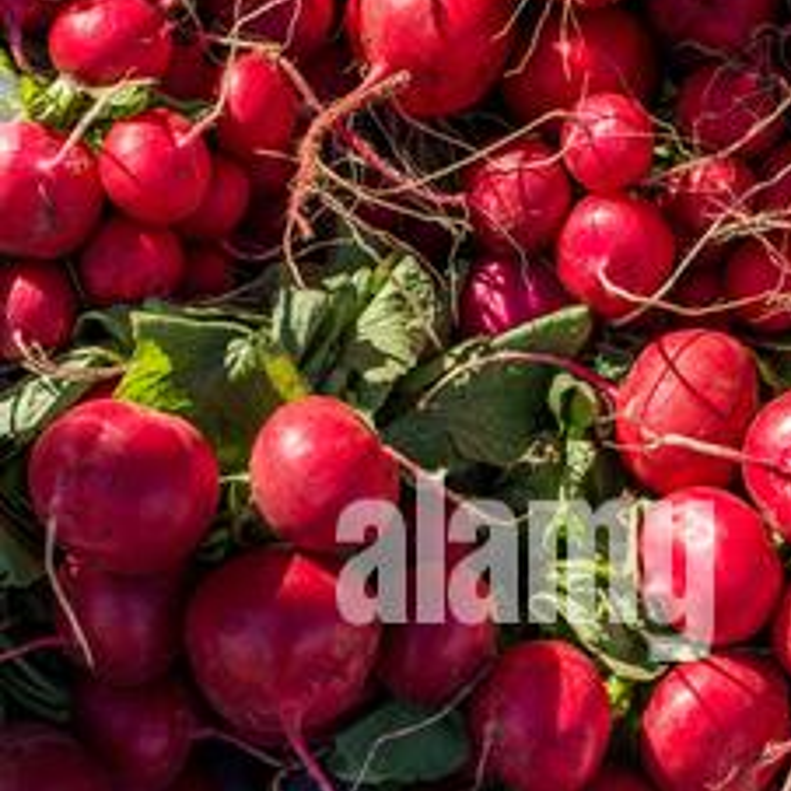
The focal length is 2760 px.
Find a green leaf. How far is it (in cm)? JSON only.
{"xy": [211, 376], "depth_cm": 54.0}
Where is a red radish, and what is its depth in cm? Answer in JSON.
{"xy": [281, 645], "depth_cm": 51.6}
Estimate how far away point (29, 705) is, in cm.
55.0
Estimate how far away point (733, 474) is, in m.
0.555
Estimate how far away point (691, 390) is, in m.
0.549
